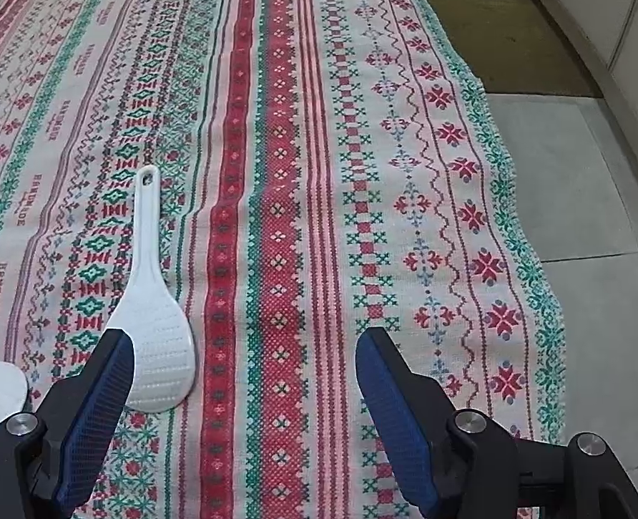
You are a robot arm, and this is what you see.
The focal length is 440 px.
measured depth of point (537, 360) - 17.9 cm
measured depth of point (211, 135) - 24.7 cm
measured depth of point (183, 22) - 30.5 cm
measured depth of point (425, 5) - 31.8 cm
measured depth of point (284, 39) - 28.8 cm
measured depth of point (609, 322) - 50.7 cm
